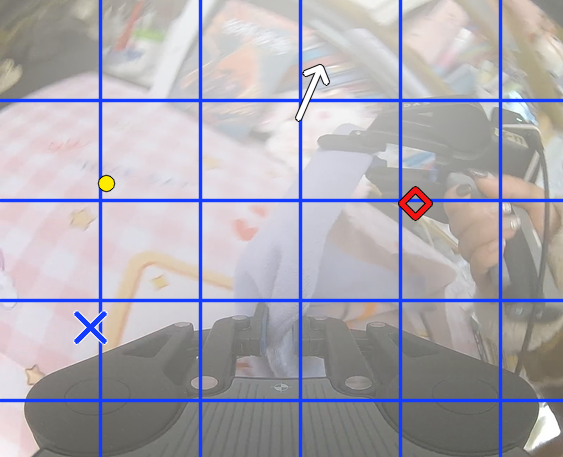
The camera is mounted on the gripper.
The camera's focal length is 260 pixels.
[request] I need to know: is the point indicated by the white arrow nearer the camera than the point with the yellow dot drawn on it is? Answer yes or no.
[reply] no
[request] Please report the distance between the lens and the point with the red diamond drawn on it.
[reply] about 8.8 in
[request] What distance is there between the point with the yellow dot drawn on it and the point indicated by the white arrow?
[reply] about 18.1 in
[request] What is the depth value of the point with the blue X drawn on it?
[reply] about 5.1 in
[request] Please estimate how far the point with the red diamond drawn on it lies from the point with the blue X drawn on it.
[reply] about 11.1 in
